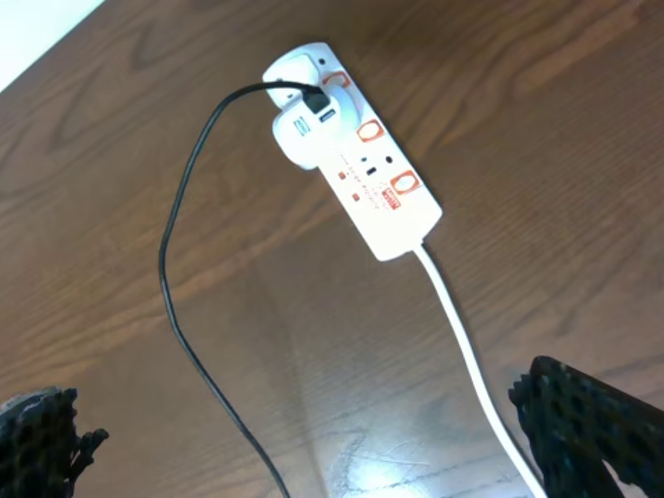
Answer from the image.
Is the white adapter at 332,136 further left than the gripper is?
No.
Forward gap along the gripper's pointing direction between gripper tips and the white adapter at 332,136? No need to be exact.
Something like 0.29 meters.
